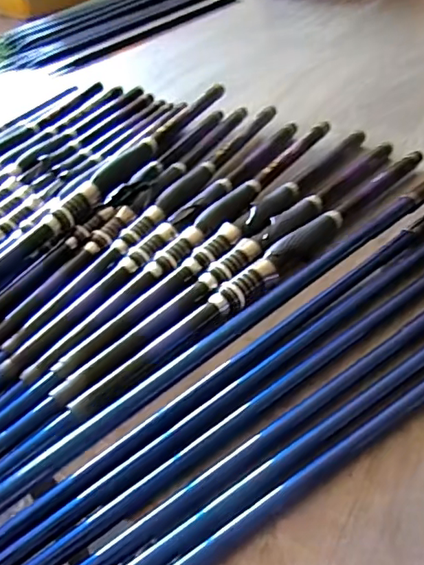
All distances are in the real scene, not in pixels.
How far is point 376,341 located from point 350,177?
263 millimetres

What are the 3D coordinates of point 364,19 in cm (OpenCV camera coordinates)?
(33.3, -57.5, 117.7)

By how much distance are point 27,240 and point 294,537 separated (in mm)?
387

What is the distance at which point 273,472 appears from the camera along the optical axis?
37.8cm

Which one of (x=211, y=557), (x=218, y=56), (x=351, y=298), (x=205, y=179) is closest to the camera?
(x=211, y=557)

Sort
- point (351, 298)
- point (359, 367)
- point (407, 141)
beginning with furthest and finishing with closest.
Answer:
1. point (407, 141)
2. point (351, 298)
3. point (359, 367)

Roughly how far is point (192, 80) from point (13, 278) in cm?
59.2

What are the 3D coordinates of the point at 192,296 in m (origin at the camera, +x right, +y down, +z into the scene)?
(-0.018, 0.013, 0.506)

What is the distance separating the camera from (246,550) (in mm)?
339

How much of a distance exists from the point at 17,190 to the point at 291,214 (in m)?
0.337

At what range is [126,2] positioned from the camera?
1.381 meters

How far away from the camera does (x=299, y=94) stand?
0.882 m

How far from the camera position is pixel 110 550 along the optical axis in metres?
0.339

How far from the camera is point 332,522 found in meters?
0.350

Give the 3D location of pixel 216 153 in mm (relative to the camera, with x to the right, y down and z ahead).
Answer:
(5, -166, 686)

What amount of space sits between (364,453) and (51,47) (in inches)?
43.41

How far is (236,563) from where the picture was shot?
333 mm

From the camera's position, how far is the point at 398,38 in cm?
109.1

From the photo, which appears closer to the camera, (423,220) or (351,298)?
(351,298)

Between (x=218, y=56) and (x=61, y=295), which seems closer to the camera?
(x=61, y=295)

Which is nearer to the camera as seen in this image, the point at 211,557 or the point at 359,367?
the point at 211,557

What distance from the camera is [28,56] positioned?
3.598ft

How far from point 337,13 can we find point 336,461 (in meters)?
1.131
